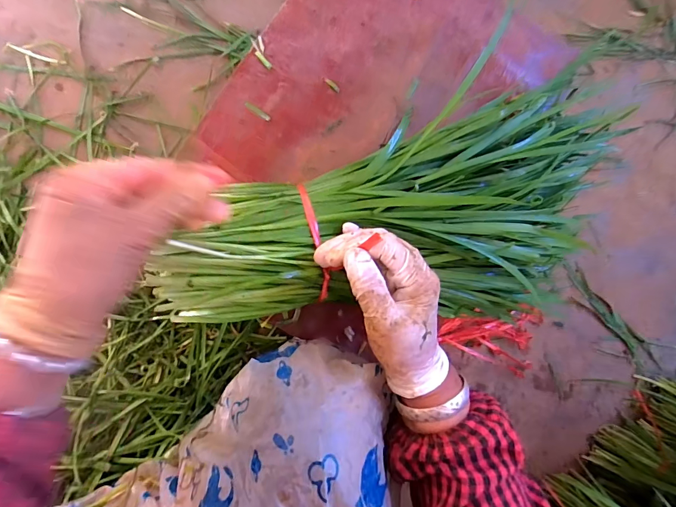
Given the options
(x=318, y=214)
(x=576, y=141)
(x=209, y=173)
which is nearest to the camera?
(x=209, y=173)

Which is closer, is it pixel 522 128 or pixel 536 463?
pixel 522 128

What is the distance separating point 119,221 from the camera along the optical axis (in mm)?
216

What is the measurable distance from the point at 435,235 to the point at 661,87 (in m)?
0.916

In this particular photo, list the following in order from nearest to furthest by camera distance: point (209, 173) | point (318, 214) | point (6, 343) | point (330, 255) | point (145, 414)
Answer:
1. point (6, 343)
2. point (209, 173)
3. point (330, 255)
4. point (318, 214)
5. point (145, 414)

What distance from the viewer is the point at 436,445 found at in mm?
282

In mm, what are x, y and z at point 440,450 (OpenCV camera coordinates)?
(75, 146, 277)

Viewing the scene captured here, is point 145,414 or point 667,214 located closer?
point 145,414

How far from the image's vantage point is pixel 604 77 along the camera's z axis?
0.835 meters

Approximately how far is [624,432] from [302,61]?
36.40 inches

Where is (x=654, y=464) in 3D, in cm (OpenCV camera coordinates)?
(57.5, 38.4, 67.5)

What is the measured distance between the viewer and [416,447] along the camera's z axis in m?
0.287

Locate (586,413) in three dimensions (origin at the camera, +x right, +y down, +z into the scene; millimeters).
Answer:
(523, 336, 785)

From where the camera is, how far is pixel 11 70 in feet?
2.145

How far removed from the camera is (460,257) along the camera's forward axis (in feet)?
1.146

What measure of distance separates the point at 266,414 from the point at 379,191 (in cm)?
19.6

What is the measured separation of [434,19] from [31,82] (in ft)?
2.235

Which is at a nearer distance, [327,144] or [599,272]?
[327,144]

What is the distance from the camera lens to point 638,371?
2.714 feet

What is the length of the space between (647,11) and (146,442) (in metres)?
1.284

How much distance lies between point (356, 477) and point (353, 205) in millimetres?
204

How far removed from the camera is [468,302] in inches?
15.99

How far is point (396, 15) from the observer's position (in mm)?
417
